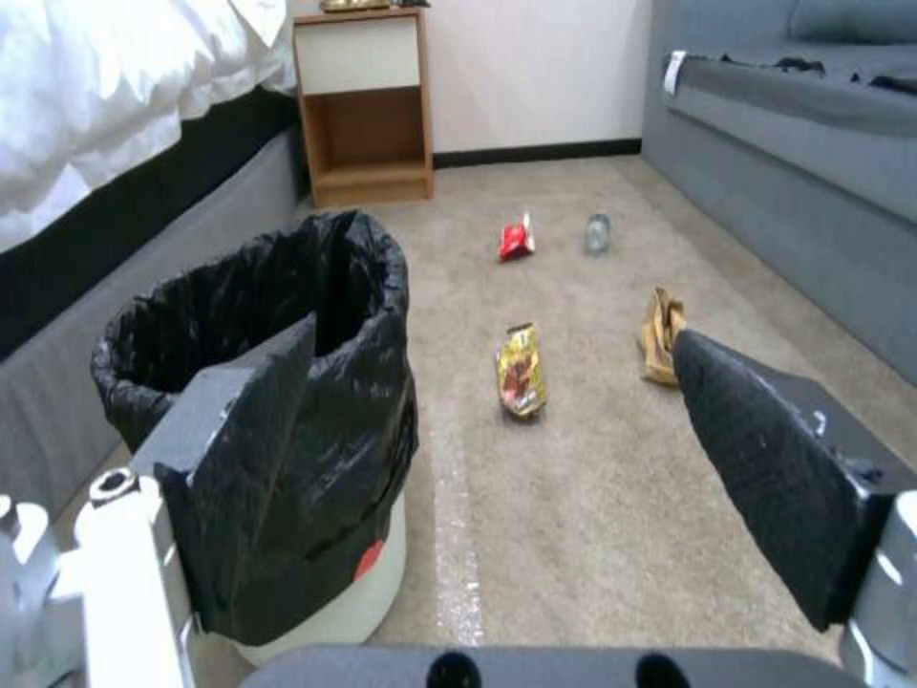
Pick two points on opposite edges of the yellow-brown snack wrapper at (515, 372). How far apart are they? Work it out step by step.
True size ≈ 7.3 cm
Opposite edges: (497, 376), (540, 369)
Size in the image = √((540 - 497)² + (376 - 369)²) = 44 px
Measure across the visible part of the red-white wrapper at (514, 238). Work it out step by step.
True size ≈ 8.3 cm
Opposite edges: (511, 223), (518, 257)
Size in the image = √((518 - 511)² + (257 - 223)²) = 35 px
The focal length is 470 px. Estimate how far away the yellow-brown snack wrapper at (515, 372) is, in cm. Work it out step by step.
Depth = focal length × true size / size in the image = 470 × 7.3 / 44 = 78.0 cm
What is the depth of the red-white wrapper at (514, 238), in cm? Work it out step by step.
Depth = focal length × true size / size in the image = 470 × 8.3 / 35 = 111.5 cm
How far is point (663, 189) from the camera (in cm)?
150.1
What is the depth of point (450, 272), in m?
1.13
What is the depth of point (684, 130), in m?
1.41
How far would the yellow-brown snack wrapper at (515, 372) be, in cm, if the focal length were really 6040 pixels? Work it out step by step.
Depth = focal length × true size / size in the image = 6040 × 7.3 / 44 = 1002.1 cm
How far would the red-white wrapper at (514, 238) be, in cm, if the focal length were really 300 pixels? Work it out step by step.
Depth = focal length × true size / size in the image = 300 × 8.3 / 35 = 71.1 cm
